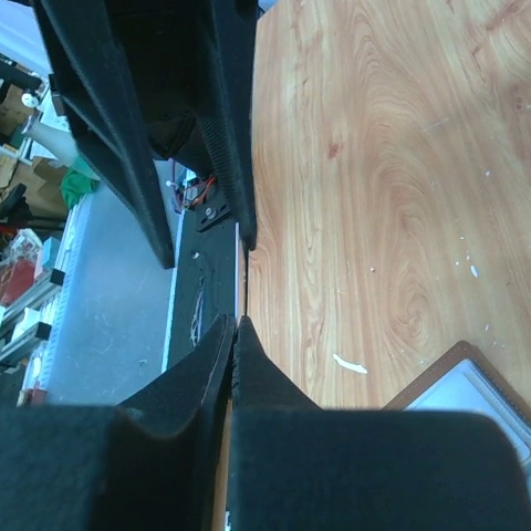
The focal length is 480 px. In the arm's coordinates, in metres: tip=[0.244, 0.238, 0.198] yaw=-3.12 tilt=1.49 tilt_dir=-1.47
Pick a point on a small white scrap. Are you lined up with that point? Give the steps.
Small white scrap: at (353, 367)
Where the gripper would land if lowered vertically: (477, 434)
Gap right in the image ≈ -0.075 m
Gap up in the image ≈ 0.059 m
Image right, in the arm's axes = (cos(yaw), sin(yaw)) = (cos(-3.12), sin(-3.12)) = (-1.000, -0.022)
Image up, in the arm's axes = (-sin(yaw), cos(yaw)) = (0.022, -1.000)
Move = gap right × image right + gap up × image up = -0.075 × (-1.000, -0.022) + 0.059 × (0.022, -1.000) = (0.076, -0.057) m
Goal = tip + move = (0.244, 0.238) + (0.076, -0.057) = (0.320, 0.181) m
Distance to move = √(0.076² + (-0.057)²) = 0.095 m
Lined up (within 0.02 m)? 0.095 ≥ 0.02, so no
